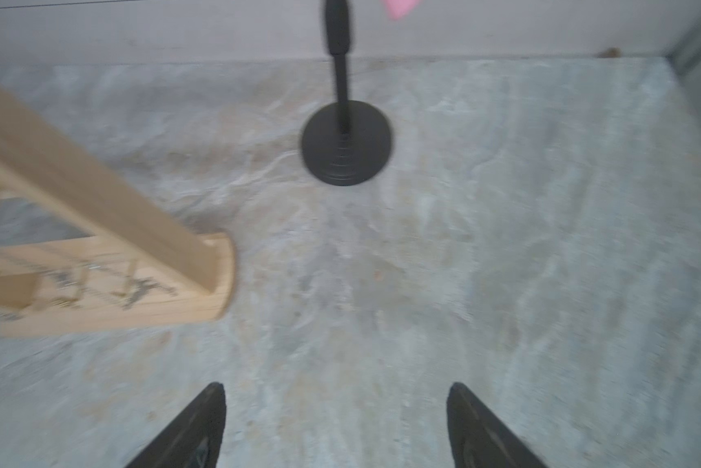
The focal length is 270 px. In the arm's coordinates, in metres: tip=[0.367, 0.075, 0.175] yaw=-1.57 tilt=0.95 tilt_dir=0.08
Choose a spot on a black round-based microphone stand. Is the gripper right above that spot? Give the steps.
Black round-based microphone stand: at (346, 143)
Where the gripper would land: (355, 393)
Gap right in the picture ≈ -0.005 m
Gap up in the picture ≈ 0.252 m
Picture right, in the arm's axes = (cos(yaw), sin(yaw)) = (cos(-1.57), sin(-1.57)) = (0.001, -1.000)
Picture up, in the arm's axes = (-sin(yaw), cos(yaw)) = (1.000, 0.001)
Move = gap right * picture right + gap up * picture up = -0.005 * (0.001, -1.000) + 0.252 * (1.000, 0.001) = (0.252, 0.005) m
Target = tip + move = (0.367, 0.075) + (0.252, 0.005) = (0.619, 0.080) m
Length of the move = sqrt(0.252^2 + 0.005^2) = 0.252 m
Lined up (within 0.02 m)? 0.252 >= 0.02, so no
